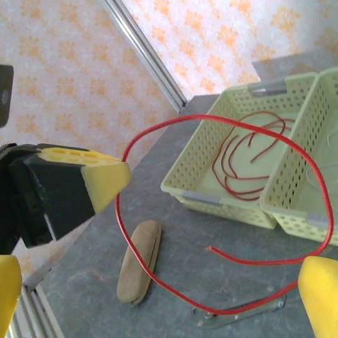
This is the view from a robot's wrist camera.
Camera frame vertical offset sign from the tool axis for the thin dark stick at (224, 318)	down
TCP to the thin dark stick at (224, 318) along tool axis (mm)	180
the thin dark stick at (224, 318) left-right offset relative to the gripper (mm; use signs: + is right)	+88
